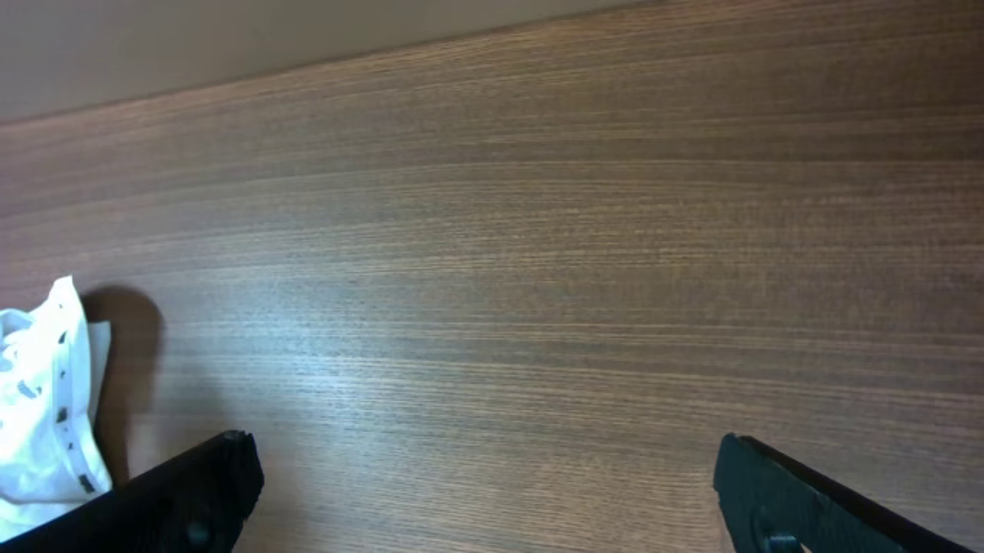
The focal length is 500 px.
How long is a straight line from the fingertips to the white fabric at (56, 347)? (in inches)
15.8
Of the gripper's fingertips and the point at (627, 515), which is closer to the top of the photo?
the gripper's fingertips
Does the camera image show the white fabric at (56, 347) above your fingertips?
yes
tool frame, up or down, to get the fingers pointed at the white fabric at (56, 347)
down
